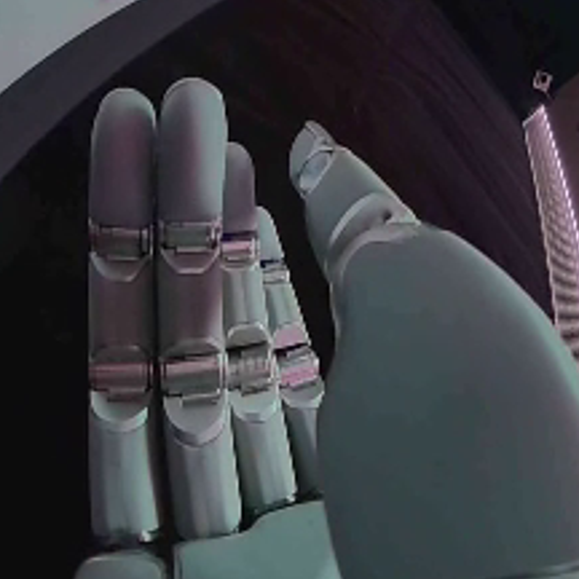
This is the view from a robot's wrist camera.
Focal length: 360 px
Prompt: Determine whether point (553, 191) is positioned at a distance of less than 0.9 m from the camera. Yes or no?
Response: no

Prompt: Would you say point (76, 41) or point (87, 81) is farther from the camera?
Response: point (87, 81)

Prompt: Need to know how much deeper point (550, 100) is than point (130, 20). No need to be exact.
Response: 1.90 m

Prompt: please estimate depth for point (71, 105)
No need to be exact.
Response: 0.31 m

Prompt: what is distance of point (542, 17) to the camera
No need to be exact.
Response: 1.97 m

